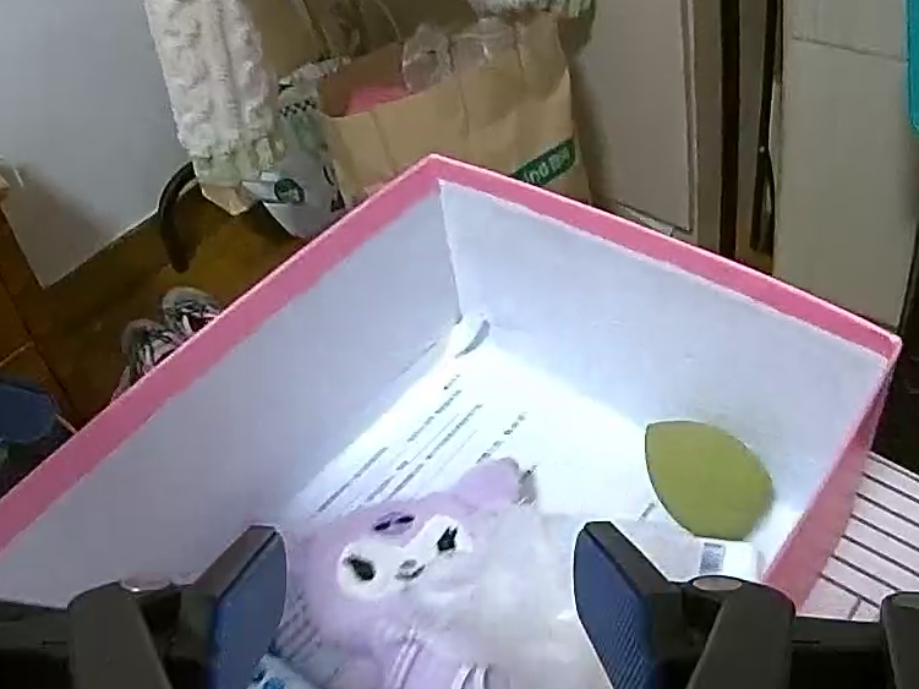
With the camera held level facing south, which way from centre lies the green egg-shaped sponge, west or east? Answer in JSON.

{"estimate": "west"}

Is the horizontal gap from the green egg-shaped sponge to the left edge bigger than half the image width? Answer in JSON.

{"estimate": "yes"}

